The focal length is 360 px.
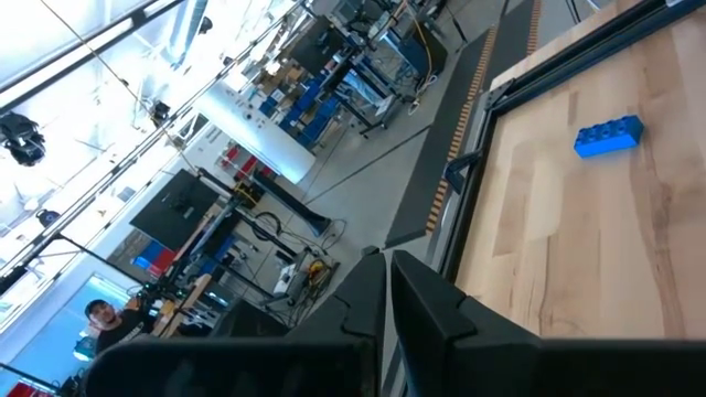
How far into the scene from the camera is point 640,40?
503mm

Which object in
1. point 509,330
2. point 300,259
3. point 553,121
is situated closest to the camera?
point 509,330

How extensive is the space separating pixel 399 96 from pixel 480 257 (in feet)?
13.37

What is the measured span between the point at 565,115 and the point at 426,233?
1.70 metres

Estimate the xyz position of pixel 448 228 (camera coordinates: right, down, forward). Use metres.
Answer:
(0.143, 0.042, 0.556)

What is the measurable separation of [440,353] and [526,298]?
0.37m

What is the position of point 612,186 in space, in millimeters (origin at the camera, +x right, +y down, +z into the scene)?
(279, -16, 384)

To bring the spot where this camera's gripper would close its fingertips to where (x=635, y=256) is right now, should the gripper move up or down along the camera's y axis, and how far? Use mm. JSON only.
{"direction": "down", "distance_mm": 30}

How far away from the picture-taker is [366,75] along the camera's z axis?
439.2 centimetres

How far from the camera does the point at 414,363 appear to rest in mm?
79

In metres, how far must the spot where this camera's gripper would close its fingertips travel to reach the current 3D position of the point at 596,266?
0.32

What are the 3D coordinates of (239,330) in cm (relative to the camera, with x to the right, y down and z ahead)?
(-71.1, 78.5, 217.6)

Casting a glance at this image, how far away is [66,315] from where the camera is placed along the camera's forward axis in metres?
3.84

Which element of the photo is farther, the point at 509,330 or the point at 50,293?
the point at 50,293

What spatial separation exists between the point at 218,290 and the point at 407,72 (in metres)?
3.31

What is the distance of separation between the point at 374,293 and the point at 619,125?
457 mm

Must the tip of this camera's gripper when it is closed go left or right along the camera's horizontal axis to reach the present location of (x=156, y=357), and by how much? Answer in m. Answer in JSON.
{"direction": "left", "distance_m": 0.030}

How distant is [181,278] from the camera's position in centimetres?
289.8

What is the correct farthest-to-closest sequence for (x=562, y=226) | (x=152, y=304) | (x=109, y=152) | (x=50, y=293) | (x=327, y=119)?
(x=327, y=119)
(x=109, y=152)
(x=50, y=293)
(x=152, y=304)
(x=562, y=226)

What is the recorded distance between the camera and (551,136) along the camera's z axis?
1.713ft

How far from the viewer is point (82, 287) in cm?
394.3

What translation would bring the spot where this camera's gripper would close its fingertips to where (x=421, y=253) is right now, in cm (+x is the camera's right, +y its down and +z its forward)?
(37.5, 28.0, 198.5)

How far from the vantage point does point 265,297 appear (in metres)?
3.27

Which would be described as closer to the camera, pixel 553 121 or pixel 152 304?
pixel 553 121

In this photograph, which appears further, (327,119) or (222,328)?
(327,119)

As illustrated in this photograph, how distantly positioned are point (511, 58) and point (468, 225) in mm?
2814

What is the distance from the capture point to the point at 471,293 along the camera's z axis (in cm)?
44.5
